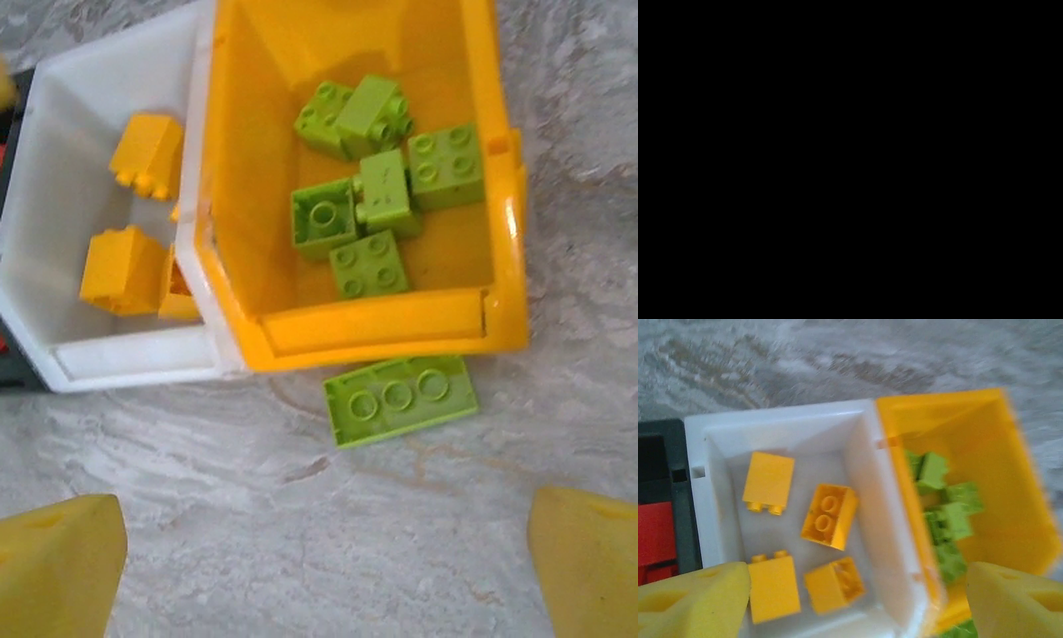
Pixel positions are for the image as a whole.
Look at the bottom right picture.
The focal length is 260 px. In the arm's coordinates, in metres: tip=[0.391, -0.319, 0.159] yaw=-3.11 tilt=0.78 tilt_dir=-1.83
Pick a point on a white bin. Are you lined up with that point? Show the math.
White bin: pixel (704, 445)
Where the gripper would land if lowered vertically: (817, 566)
Error right in the image ≈ -0.075 m
Error up in the image ≈ 0.068 m
Image right, in the arm's axes = (cos(yaw), sin(yaw)) = (cos(-3.11), sin(-3.11)) = (-1.000, -0.032)
Image up, in the arm's axes = (-sin(yaw), cos(yaw)) = (0.032, -1.000)
Move = error right × image right + error up × image up = -0.075 × (-1.000, -0.032) + 0.068 × (0.032, -1.000) = (0.077, -0.066) m
Target = tip + move = (0.391, -0.319) + (0.077, -0.066) = (0.468, -0.385) m
Distance to move = √(0.077² + (-0.066)²) = 0.101 m
Lined up (within 0.02 m)? 0.101 ≥ 0.02, so no
